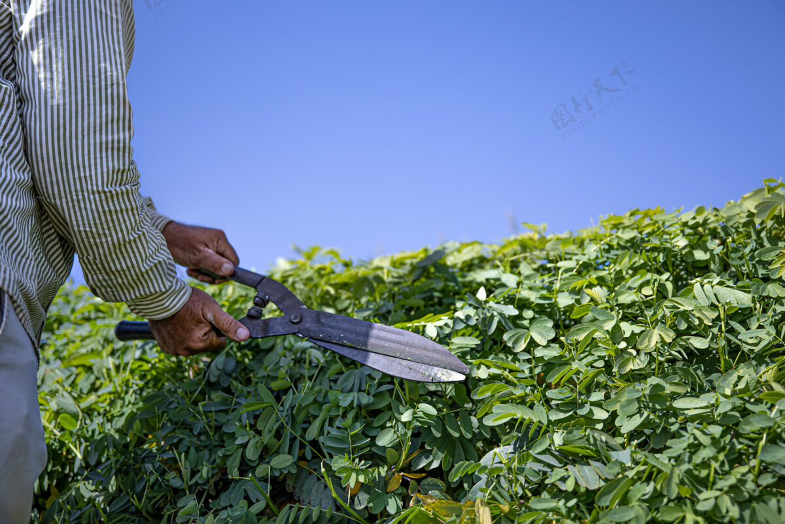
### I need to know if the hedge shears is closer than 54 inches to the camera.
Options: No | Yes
Yes

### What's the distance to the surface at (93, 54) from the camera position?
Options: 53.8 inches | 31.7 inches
31.7 inches

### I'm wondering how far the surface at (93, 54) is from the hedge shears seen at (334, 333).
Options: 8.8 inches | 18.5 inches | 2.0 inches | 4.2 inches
18.5 inches

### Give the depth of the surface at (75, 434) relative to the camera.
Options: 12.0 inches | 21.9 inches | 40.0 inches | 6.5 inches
40.0 inches

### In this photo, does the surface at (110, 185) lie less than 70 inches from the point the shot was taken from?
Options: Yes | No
Yes

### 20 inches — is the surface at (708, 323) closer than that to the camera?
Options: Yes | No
No

